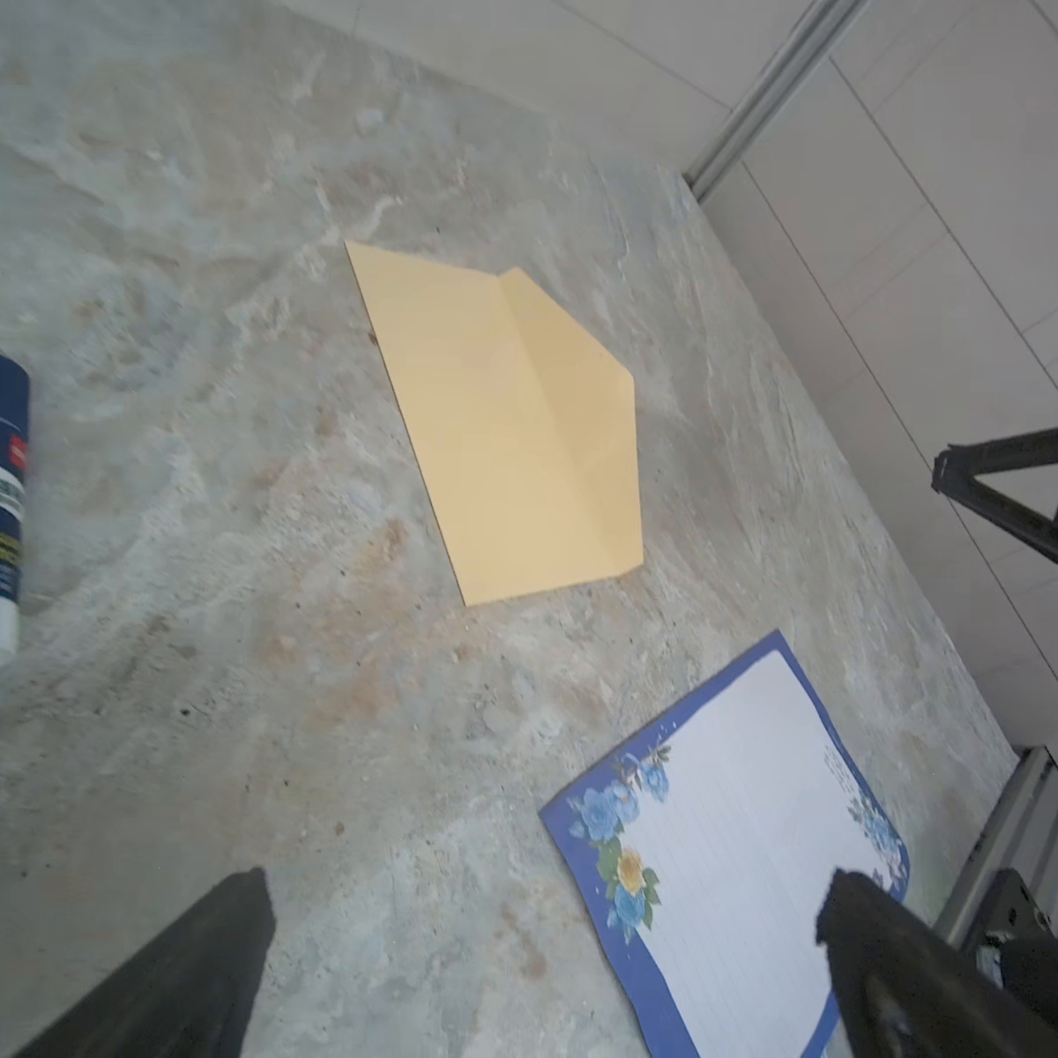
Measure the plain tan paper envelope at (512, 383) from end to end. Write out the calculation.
Real size ≈ 22.1 cm
Opposite edges: (475, 270), (577, 583)
Size in the image = √((577 − 475)² + (583 − 270)²) = 329 px
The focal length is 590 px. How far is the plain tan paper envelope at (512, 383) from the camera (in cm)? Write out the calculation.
Distance = focal length × real size ÷ size in the image = 590 × 22.1 ÷ 329 = 39.6 cm
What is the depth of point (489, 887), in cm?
24.0
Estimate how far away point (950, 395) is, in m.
0.62
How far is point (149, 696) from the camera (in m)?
0.20
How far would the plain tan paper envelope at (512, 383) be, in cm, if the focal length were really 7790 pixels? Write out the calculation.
Distance = focal length × real size ÷ size in the image = 7790 × 22.1 ÷ 329 = 523.3 cm
